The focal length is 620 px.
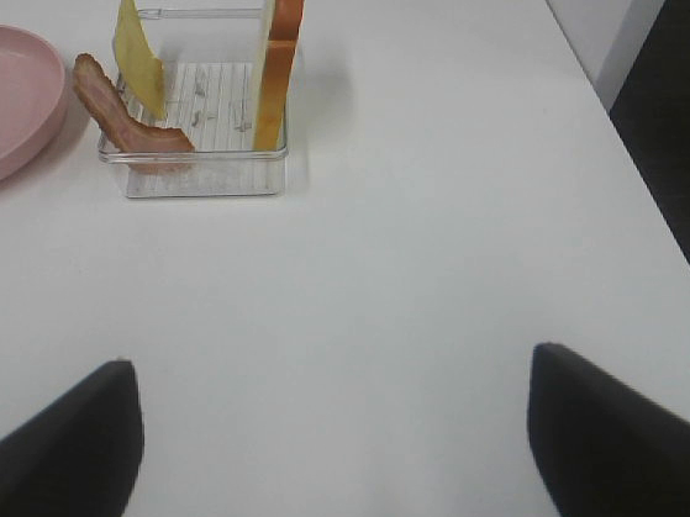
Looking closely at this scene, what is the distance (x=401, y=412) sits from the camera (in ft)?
1.213

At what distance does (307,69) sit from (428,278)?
0.253m

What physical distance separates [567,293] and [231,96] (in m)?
0.322

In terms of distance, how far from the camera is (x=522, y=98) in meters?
0.558

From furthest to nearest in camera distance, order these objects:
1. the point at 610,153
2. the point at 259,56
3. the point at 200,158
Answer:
1. the point at 610,153
2. the point at 259,56
3. the point at 200,158

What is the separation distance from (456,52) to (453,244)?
0.241m

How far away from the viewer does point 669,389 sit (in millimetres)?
389

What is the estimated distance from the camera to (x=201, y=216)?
45.6 cm

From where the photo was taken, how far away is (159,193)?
0.461 metres

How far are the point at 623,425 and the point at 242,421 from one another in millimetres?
298

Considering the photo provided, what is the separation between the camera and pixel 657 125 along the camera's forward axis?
5.714ft

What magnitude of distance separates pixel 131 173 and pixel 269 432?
0.214 metres

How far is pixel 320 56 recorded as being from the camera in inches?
22.94

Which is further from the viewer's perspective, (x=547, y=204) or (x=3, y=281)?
(x=547, y=204)

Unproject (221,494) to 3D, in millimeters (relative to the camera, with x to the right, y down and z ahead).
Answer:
(-66, 126, 337)

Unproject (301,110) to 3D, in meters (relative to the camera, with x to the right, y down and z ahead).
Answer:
(-0.038, -0.130, 0.535)

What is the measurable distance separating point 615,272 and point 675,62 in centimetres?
180.4

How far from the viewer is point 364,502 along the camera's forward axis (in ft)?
1.108

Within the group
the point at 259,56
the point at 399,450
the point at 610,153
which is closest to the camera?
the point at 399,450

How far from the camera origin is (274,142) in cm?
47.3

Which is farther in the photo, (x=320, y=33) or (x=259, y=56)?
(x=320, y=33)

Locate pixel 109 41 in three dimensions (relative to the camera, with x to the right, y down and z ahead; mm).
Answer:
(-226, -208, 581)

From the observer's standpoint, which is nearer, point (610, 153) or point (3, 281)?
point (3, 281)
